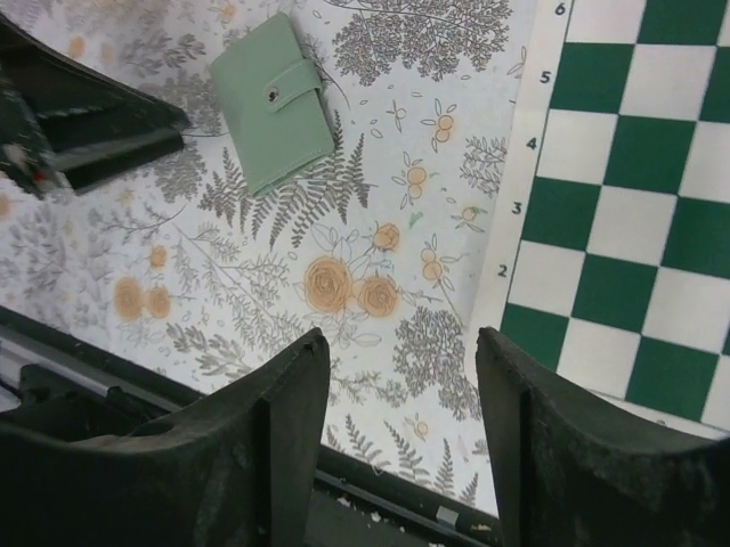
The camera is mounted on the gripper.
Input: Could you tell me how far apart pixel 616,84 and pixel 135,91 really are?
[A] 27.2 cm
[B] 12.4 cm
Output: A
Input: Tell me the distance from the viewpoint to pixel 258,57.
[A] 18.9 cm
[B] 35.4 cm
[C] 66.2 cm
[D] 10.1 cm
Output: B
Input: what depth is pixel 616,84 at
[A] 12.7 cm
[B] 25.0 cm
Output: B
